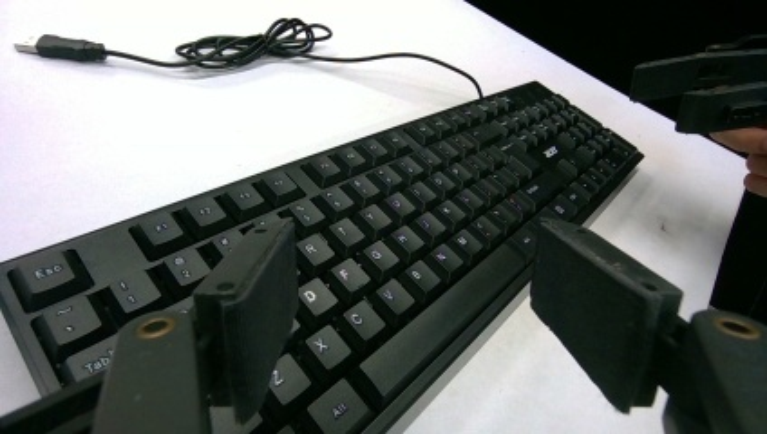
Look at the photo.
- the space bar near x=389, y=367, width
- 1.6 centimetres
